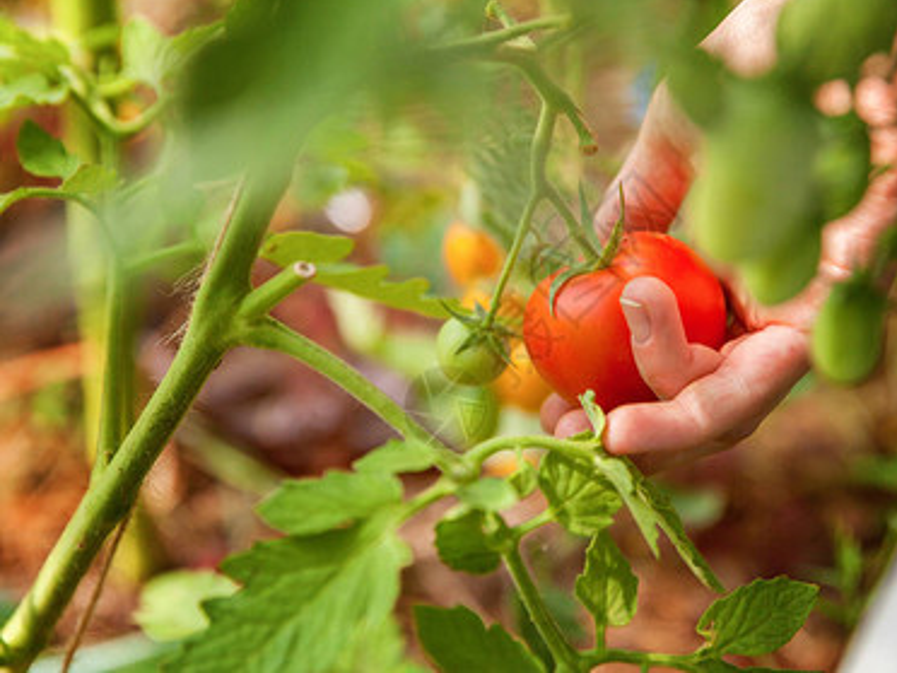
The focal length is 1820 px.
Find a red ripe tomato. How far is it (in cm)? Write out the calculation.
Position in the image: (604, 326)
Endpoints: (536, 367), (707, 266)
Size in the image = √((707 − 536)² + (367 − 266)²) = 199 px
True size ≈ 6.2 cm
Distance = focal length × true size ÷ size in the image = 1820 × 6.2 ÷ 199 = 56.7 cm
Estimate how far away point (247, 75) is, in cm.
29.7
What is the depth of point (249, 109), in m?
0.295
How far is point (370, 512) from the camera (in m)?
0.488
